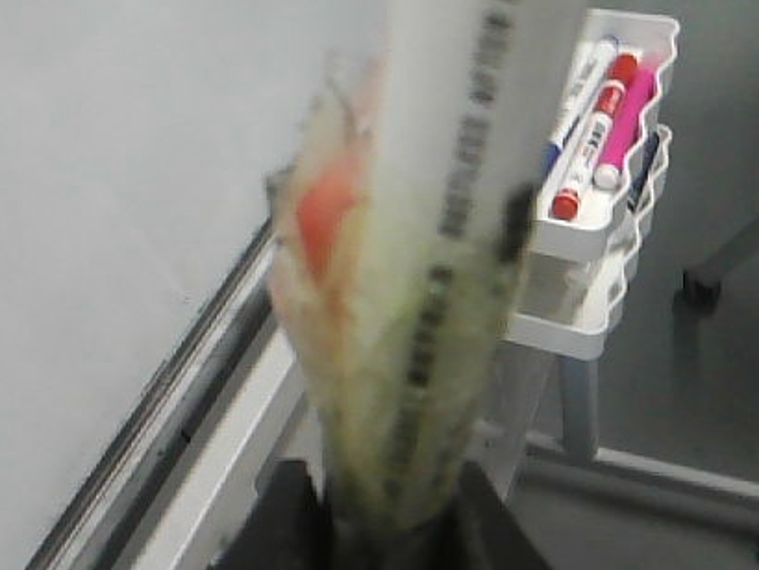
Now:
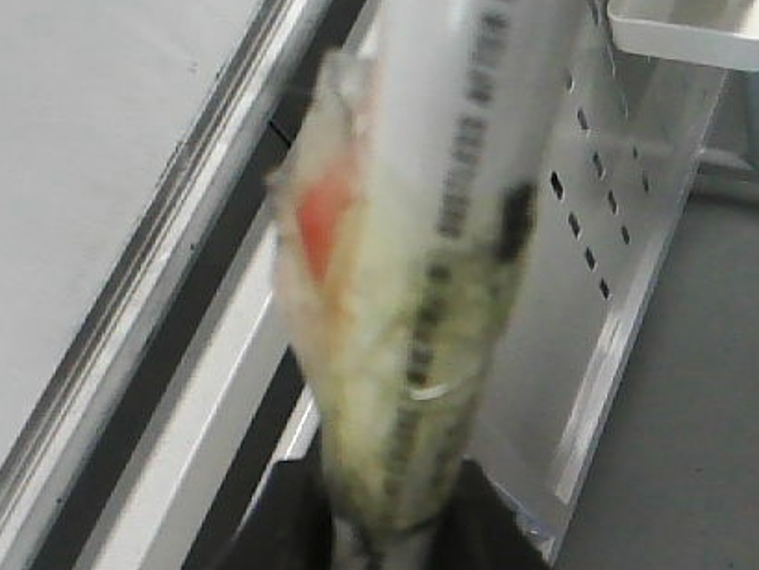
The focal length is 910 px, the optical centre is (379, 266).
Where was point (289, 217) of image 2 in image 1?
moved
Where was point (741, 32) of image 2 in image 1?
[575, 326]
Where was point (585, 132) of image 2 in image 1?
hidden
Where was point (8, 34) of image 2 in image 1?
[69, 258]
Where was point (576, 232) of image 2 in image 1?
hidden
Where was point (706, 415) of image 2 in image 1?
out of view
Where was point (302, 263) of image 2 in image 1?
moved
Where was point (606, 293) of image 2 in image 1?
hidden
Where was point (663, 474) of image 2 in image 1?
out of view
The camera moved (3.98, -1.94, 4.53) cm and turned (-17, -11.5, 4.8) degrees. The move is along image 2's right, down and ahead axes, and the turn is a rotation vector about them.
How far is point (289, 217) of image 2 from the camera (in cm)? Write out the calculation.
In image 1: it moved, so can't triangulate
Depth ≈ 9.3 cm
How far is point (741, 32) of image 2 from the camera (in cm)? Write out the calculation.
In image 1: (575, 326)
Lens distortion: small
Corrected for the turn = (575, 326) rotated by (17, 11.5, -4.8) degrees = (781, 19)
Parallax in x = 781 − 741 = 40 px
Pixels from centre = 781 − 379 = 402 px
Depth = (focal length × move right − pixels from centre × move ahead) / parallax = (910 × 3.98 − 402 × 4.53) / 40 = (3621.8 − 1821.06) / 40 = 1800.74 / 40 = 45.0 cm
